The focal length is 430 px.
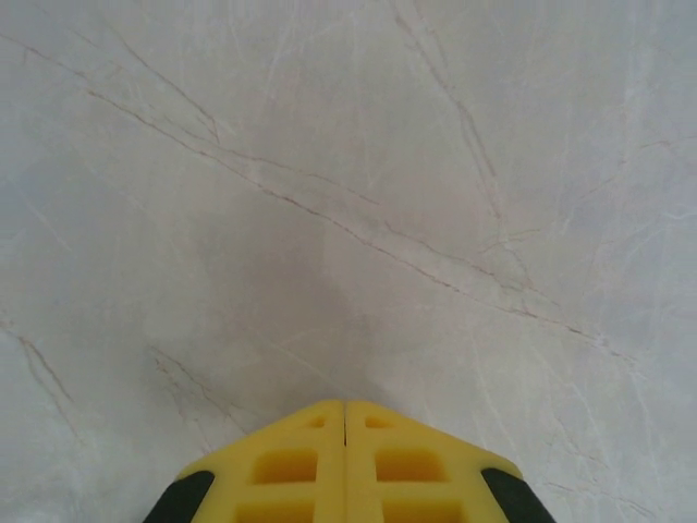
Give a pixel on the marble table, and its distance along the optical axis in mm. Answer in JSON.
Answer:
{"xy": [327, 163], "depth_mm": 98}

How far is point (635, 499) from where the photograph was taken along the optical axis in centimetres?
11.9

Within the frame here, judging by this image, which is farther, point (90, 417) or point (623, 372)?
point (623, 372)

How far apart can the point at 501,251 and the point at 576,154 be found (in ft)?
0.107

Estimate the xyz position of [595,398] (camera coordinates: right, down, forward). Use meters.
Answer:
(0.069, 0.037, 0.115)

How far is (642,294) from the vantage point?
4.55 inches

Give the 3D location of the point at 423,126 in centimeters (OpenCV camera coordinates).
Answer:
(1.9, -3.2, 10.2)

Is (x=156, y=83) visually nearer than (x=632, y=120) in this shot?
Yes

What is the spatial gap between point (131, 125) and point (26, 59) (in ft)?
0.076

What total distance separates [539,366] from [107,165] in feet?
0.374

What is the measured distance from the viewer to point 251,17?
0.093 m

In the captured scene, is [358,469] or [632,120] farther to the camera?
[632,120]

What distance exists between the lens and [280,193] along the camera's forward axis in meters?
0.097

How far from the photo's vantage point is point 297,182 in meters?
0.097

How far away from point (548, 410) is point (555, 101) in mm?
80

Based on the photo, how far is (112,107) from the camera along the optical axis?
0.293 feet

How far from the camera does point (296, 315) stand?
99 millimetres

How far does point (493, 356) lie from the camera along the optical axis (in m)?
0.109
